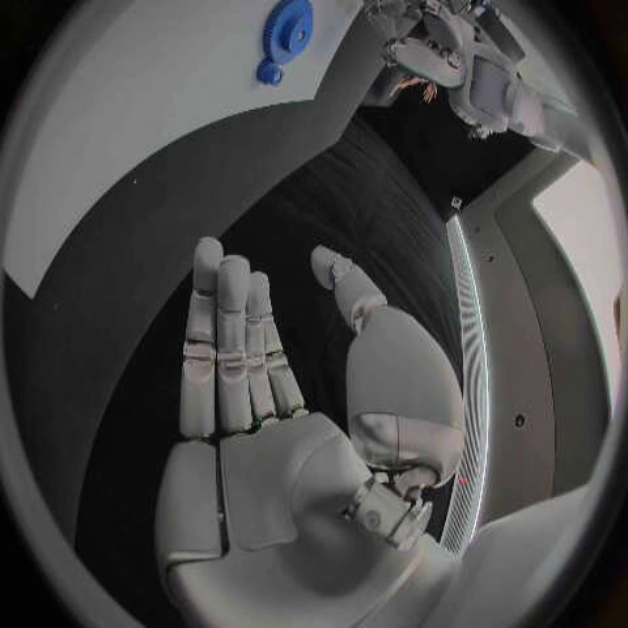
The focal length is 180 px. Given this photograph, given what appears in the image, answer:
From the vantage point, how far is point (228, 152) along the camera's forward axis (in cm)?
16.5

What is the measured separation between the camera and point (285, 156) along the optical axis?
326 mm

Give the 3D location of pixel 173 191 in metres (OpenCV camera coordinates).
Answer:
(-0.132, -0.095, 0.126)

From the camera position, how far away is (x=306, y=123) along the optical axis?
286 mm

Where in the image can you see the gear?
(288, 24)

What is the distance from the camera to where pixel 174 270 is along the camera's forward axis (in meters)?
0.210

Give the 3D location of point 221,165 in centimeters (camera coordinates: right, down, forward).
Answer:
(-10.6, -14.4, 17.1)

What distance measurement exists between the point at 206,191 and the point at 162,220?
0.065m

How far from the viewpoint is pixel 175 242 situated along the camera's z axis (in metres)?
0.179

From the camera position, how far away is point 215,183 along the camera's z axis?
0.184 meters

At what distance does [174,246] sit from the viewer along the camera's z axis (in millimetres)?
181

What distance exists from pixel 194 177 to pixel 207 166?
0.062 ft

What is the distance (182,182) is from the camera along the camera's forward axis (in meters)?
0.131
